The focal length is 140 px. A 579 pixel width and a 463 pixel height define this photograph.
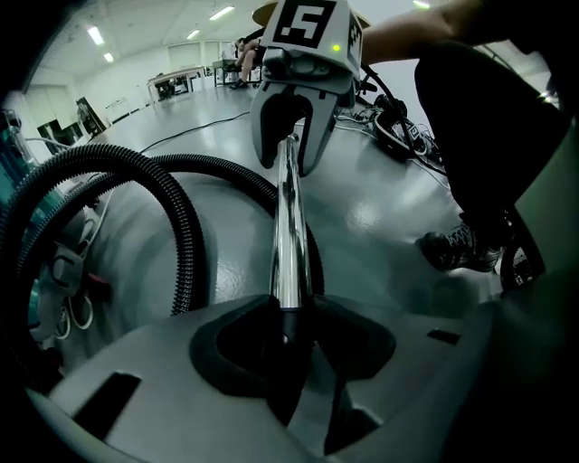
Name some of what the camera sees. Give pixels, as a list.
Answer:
- wand (288, 236)

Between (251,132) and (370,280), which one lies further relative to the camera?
(251,132)

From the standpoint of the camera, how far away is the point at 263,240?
8.58 inches

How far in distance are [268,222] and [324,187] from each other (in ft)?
0.561

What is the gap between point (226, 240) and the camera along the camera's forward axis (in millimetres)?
208

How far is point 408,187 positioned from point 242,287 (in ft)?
2.112

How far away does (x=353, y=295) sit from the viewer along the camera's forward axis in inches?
7.48

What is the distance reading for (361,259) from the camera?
227 millimetres

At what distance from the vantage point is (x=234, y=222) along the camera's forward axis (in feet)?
0.749

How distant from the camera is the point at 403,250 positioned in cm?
25.6

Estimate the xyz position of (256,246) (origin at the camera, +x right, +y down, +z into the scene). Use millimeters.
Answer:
(-51, 28, 211)

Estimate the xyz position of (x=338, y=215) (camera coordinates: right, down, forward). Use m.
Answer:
(0.103, -0.027, 0.275)

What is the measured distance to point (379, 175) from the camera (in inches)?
16.51

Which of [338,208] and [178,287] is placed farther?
[338,208]

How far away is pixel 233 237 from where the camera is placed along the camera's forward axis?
213 mm

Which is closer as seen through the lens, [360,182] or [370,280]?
[370,280]

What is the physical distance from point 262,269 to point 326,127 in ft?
0.661

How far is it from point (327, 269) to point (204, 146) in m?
0.494
